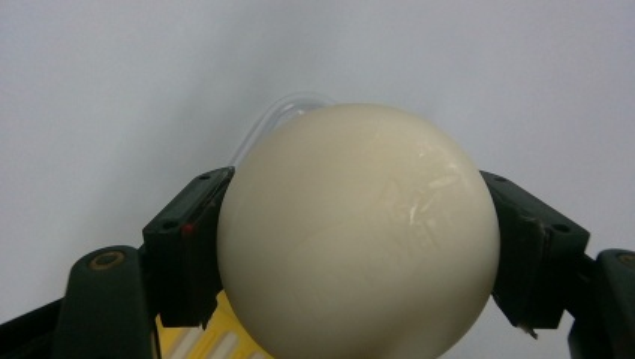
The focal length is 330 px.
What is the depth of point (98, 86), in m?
0.181
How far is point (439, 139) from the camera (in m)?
0.075
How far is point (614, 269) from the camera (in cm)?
6.0
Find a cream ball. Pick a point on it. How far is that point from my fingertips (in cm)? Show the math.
Where the fingertips would meet: pixel (345, 201), depth ≈ 11.4 cm
Cream ball: pixel (358, 223), depth ≈ 6.8 cm
Forward = object depth - fingertip depth = 6.8 - 11.4 = -4.6 cm
Right of the fingertips ≈ -0.1 cm
Down from the fingertips ≈ 0.2 cm
Total distance = sqrt(forward^2 + right^2 + down^2) = sqrt((-4.6)^2 + (-0.1)^2 + 0.2^2) = 4.6 cm
